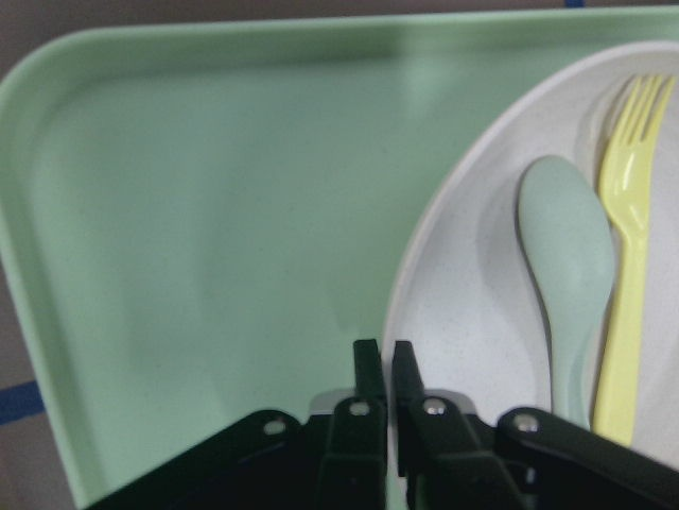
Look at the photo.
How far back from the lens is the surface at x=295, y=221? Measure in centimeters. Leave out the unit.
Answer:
18
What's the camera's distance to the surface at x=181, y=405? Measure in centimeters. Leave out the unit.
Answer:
17
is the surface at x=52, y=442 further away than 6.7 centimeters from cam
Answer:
yes
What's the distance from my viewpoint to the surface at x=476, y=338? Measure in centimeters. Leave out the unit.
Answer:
19
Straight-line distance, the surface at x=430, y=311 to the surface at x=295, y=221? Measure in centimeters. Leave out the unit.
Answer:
6
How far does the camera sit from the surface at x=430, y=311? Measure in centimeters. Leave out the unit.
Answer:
18
